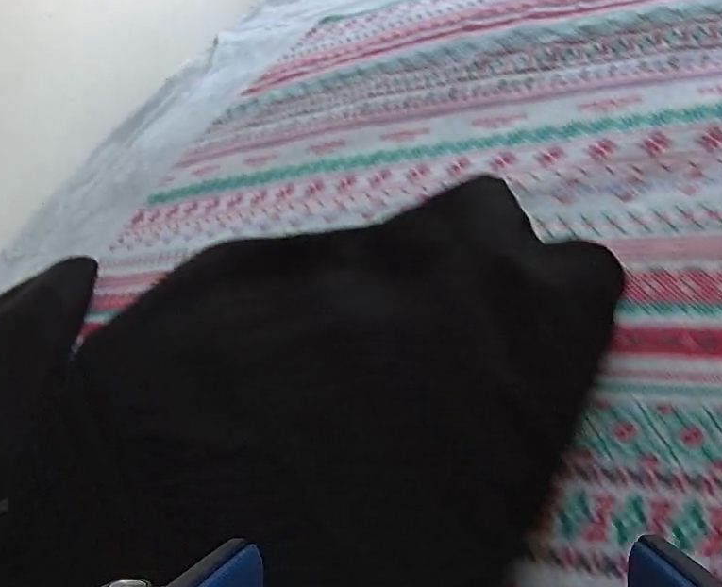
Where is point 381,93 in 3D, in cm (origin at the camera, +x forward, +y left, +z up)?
(48.5, -1.2, 14.3)

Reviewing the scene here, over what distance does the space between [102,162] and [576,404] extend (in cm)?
67.6

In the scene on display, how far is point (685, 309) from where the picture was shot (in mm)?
215

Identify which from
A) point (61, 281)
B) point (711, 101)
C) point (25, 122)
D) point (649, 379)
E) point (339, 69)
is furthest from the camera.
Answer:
point (25, 122)

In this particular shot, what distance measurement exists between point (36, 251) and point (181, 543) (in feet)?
1.697

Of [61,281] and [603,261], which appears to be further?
[61,281]

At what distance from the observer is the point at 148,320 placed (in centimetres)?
33.1

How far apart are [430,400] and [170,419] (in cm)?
11.8

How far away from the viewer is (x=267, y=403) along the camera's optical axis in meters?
0.258

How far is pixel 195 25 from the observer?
65.32 inches

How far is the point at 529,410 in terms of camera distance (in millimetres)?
206

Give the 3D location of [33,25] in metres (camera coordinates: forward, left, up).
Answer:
(1.336, 0.727, 0.598)

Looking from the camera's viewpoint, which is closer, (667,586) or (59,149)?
(667,586)

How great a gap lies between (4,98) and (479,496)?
1442 millimetres

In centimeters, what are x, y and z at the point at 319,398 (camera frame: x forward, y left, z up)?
(24.7, 1.5, -3.7)

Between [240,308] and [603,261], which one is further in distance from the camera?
[240,308]

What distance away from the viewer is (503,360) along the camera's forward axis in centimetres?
21.9

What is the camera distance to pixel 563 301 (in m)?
0.224

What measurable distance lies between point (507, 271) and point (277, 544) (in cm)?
12.3

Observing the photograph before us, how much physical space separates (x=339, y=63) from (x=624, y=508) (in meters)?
0.491

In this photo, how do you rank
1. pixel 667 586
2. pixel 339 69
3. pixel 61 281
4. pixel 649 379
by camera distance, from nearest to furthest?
1. pixel 667 586
2. pixel 649 379
3. pixel 61 281
4. pixel 339 69

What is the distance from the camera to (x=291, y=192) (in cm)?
44.4

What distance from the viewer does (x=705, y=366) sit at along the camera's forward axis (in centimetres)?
19.5
